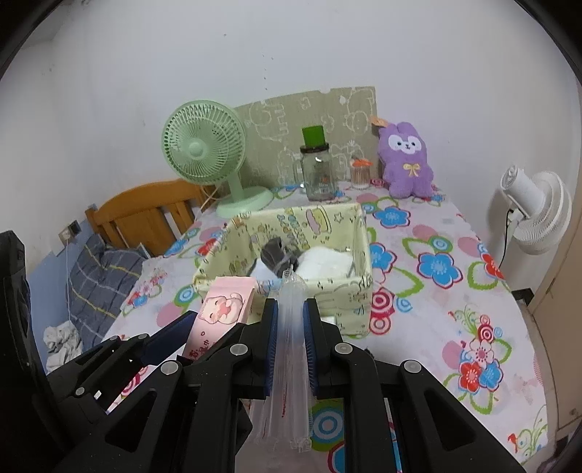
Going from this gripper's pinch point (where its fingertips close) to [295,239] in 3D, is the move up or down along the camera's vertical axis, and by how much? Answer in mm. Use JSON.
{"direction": "up", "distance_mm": 52}

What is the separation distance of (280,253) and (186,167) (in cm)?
33.9

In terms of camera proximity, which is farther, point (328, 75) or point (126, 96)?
point (126, 96)

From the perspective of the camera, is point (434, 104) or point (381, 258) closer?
point (381, 258)

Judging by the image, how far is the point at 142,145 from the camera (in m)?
0.671

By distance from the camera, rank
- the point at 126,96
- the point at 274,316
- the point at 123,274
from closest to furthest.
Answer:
1. the point at 274,316
2. the point at 126,96
3. the point at 123,274

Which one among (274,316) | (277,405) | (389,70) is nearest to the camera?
(277,405)

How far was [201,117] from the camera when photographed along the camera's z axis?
1.298 ft

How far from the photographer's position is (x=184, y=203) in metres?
0.782

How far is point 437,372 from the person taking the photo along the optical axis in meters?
0.179

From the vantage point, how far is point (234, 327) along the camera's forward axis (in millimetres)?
131

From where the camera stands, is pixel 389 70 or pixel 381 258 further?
pixel 389 70

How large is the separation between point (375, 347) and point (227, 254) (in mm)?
231

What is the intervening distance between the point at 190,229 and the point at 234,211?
0.141m

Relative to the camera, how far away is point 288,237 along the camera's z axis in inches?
13.84

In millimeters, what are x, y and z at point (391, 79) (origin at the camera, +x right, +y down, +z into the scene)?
(281, -467, 436)

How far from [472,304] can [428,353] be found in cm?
10.8

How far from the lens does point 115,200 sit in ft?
2.724

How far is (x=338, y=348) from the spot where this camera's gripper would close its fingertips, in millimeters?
53

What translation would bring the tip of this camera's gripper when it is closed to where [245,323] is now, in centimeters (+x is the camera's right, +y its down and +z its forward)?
(-3.1, 1.4, 1.6)

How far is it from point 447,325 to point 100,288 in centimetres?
117.0

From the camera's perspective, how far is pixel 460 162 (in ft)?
1.706

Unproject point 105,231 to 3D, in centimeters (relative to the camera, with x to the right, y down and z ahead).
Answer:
(-108.7, -10.5, 99.4)

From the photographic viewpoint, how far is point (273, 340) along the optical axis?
0.091m

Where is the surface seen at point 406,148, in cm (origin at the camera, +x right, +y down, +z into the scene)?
(28.9, -24.9, 46.2)

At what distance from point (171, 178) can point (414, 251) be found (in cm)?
83.2

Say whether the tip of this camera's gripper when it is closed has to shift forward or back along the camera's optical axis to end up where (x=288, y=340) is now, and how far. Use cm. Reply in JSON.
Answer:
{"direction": "back", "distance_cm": 2.0}
